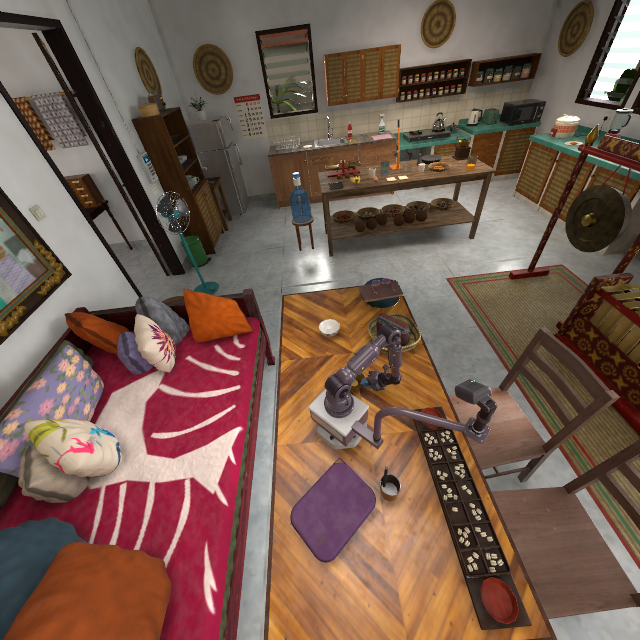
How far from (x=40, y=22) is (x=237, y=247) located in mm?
2645

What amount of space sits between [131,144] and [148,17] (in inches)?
88.65

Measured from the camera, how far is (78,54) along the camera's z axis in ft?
8.338

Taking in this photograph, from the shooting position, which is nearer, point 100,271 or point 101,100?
point 100,271

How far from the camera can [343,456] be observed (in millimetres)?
1266

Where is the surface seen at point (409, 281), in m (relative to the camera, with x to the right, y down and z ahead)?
(1.038, -0.447, 3.360)

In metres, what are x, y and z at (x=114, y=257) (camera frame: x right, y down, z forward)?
(-1.893, -0.576, 2.668)

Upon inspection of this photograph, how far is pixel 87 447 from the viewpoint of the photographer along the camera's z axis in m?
1.347

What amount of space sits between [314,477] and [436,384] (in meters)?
0.748

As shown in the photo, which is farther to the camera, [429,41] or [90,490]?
[429,41]

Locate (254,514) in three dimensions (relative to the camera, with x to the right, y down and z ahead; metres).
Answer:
(-0.408, 1.212, 1.805)

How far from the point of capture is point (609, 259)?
10.742 feet

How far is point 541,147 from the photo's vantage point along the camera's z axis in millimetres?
3996

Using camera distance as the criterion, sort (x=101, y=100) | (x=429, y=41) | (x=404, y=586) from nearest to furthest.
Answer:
(x=404, y=586)
(x=101, y=100)
(x=429, y=41)

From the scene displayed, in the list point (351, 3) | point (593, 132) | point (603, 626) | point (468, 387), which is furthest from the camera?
point (351, 3)

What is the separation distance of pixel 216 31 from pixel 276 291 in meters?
3.952

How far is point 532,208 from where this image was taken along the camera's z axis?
433.6cm

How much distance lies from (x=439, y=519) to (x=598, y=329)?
2.063 metres

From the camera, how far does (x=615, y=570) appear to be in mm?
1139

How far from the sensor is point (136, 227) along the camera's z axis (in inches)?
179.82

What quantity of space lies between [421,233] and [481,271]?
111.9 cm

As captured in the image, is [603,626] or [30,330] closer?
[603,626]

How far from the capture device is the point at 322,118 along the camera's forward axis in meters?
4.908
